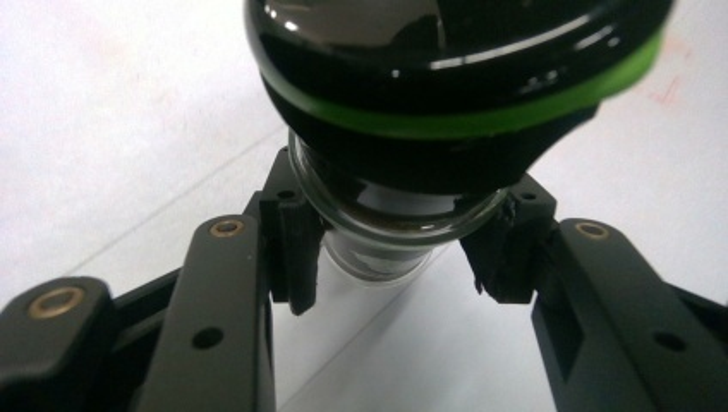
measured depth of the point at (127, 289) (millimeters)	143
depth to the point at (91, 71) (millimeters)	179
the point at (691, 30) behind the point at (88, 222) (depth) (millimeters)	62
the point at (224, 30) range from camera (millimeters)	193
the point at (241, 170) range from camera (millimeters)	165
